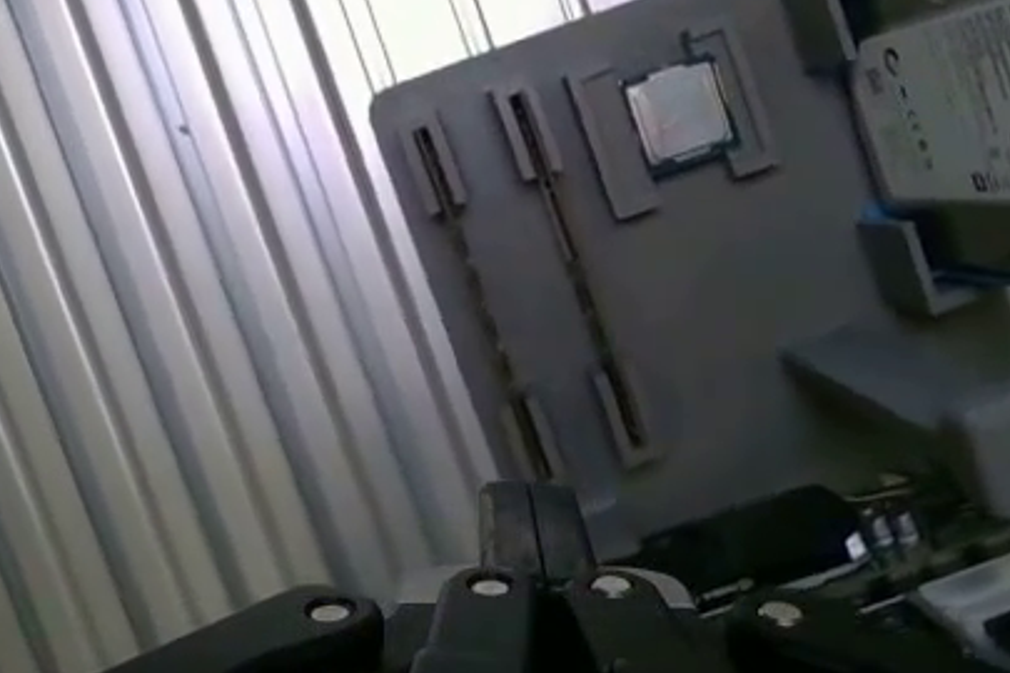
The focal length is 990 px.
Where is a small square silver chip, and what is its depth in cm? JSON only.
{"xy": [674, 113], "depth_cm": 35.8}
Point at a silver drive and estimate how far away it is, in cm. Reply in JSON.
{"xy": [991, 113], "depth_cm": 28.5}
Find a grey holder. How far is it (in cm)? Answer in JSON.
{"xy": [731, 310], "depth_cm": 37.3}
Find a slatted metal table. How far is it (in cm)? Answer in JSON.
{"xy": [160, 228], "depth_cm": 37.3}
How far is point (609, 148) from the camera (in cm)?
36.2
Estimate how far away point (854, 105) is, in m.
0.36
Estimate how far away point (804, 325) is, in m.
0.37
